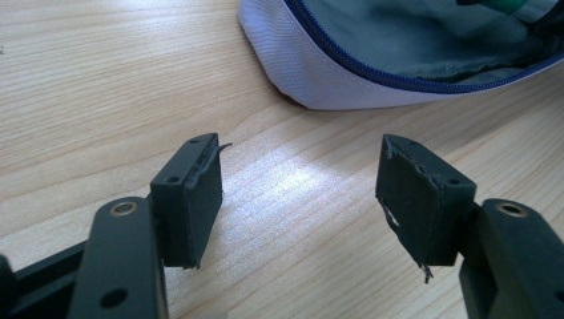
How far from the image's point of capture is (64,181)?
113 millimetres

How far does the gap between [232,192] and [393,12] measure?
0.169 m

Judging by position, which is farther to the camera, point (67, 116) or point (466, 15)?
point (466, 15)

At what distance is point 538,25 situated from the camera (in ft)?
0.692

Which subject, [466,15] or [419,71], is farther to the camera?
[466,15]

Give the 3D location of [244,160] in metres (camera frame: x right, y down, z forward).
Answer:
(-0.017, 0.000, 0.132)

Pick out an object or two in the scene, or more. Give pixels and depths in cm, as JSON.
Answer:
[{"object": "wooden table", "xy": [99, 85], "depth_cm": 13.7}]

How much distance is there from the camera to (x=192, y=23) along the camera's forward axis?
16.9 centimetres

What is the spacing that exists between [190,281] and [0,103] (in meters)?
0.114

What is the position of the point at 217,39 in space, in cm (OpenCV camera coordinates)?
(-3.7, -7.0, 16.6)

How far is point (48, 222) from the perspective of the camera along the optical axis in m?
0.105

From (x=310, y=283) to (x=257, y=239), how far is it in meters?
0.027

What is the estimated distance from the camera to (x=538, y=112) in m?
0.186

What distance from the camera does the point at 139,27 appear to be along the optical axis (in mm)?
160

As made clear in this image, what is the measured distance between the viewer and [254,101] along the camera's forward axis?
0.489ft

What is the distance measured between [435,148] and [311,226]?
0.281 ft

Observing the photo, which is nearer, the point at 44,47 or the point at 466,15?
the point at 44,47

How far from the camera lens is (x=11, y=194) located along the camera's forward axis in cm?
10.8
